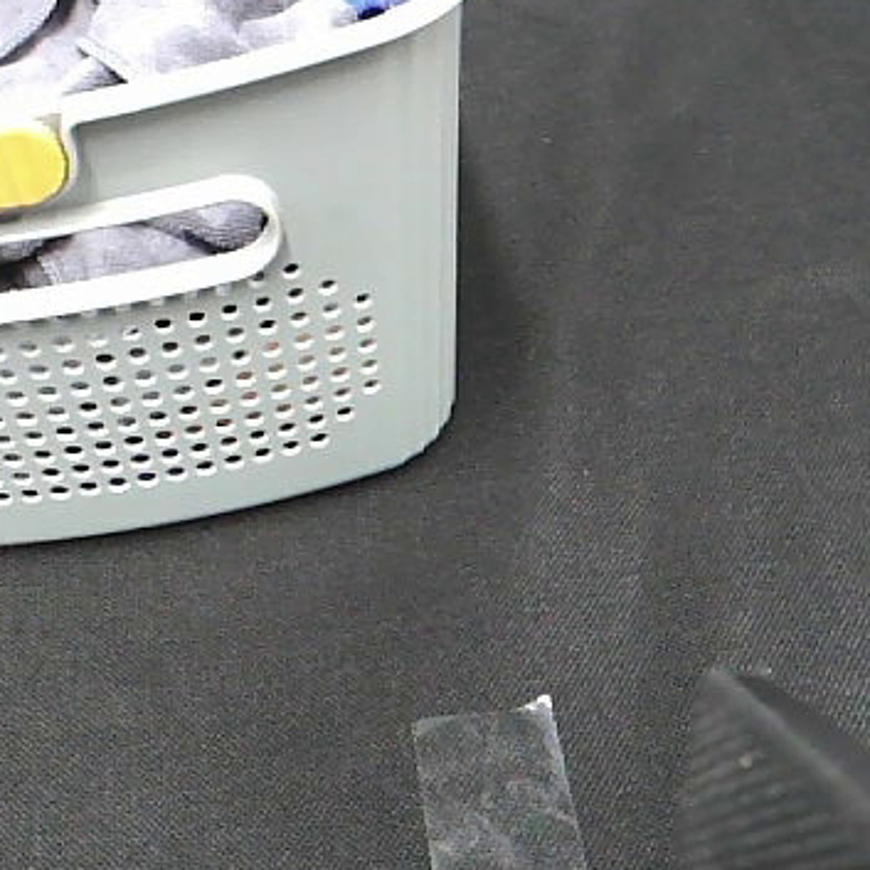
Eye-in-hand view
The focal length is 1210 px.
**Question:** Would a 17 centimeters advance of the TCP along its approach vector fall short of the grey perforated plastic basket at x=144, y=400?
A. Yes B. No
**Answer:** A

**Question:** For alignment with the grey perforated plastic basket at x=144, y=400, is a left correction of the hand required?
A. No B. Yes
**Answer:** B

